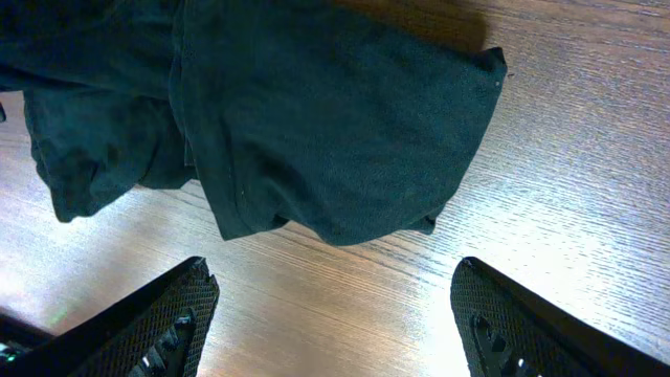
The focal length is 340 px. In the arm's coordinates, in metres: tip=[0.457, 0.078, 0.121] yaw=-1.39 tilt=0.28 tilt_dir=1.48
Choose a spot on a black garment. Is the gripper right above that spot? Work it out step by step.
Black garment: pixel (321, 113)
Where the gripper would land: (381, 193)
Gap right in the picture ≈ -0.032 m
Gap up in the picture ≈ 0.040 m
Picture right, in the arm's axes = (cos(yaw), sin(yaw)) = (cos(-1.39), sin(-1.39)) = (0.180, -0.984)
Picture up, in the arm's axes = (-sin(yaw), cos(yaw)) = (0.984, 0.180)
Move = gap right · picture right + gap up · picture up = -0.032 · (0.180, -0.984) + 0.040 · (0.984, 0.180) = (0.034, 0.039) m
New position = tip + move = (0.457, 0.078) + (0.034, 0.039) = (0.491, 0.117) m
Distance to move = √(0.034² + 0.039²) = 0.052 m
Lined up (within 0.02 m)? 0.052 ≥ 0.02, so no
